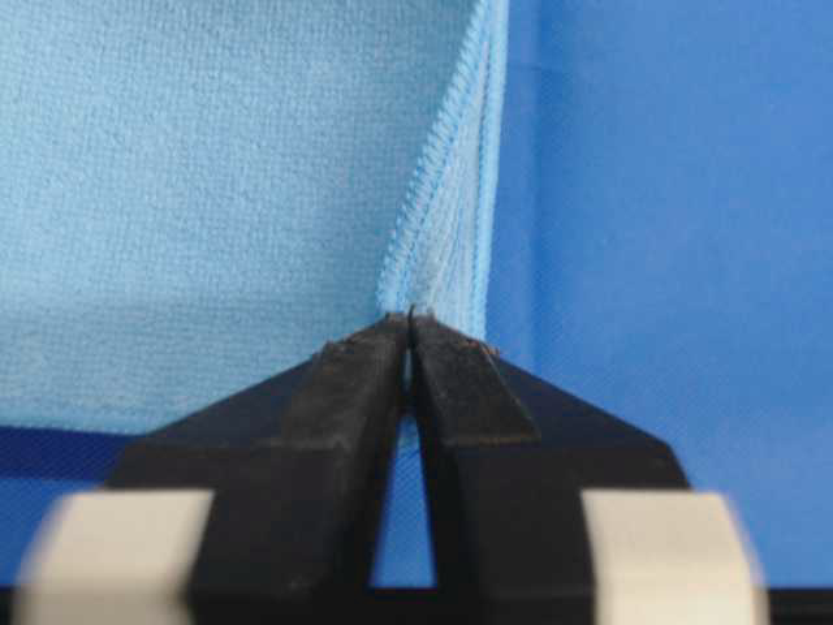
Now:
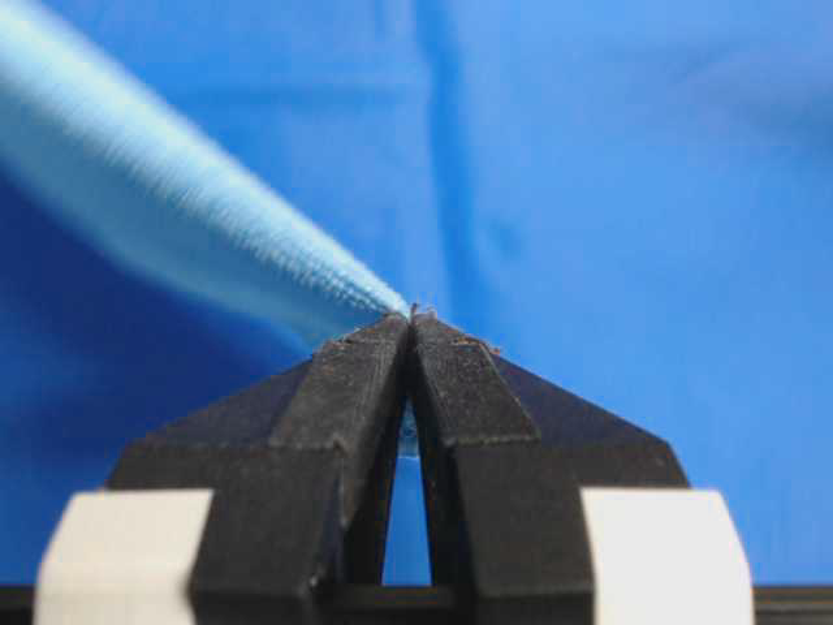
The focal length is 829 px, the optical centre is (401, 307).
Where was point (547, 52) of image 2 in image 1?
out of view
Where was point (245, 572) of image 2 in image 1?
on the gripper
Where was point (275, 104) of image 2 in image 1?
out of view
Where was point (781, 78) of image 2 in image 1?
out of view
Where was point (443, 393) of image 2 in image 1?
on the gripper
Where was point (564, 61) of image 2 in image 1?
out of view
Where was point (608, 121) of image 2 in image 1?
out of view
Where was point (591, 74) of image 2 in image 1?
out of view
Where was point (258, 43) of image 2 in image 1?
out of view
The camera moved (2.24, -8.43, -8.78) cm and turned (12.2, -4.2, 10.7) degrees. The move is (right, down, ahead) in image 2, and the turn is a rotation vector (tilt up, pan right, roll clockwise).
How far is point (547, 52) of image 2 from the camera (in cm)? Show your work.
Match in image 1: out of view, so can't triangulate
Depth by eye ≈ 36.4 cm
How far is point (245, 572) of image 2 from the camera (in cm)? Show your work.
Match in image 1: it moves with the camera, so can't triangulate
Depth by eye ≈ 7.4 cm
